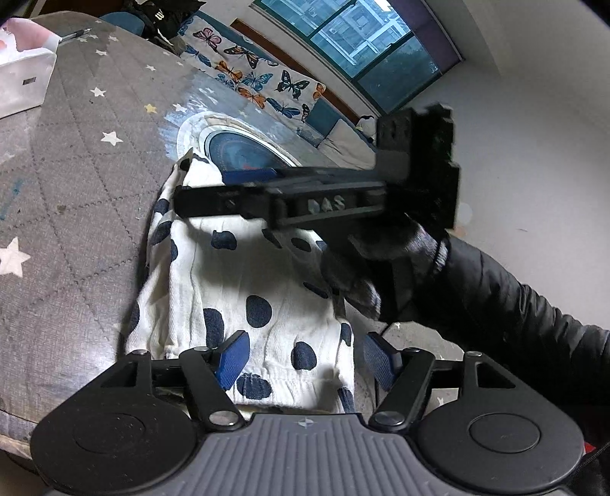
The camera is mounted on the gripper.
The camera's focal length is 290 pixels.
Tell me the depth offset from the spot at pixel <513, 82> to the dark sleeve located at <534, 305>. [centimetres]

-157.1 cm

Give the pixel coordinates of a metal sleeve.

I'd need a view that shows the metal sleeve, and this one doesn't.

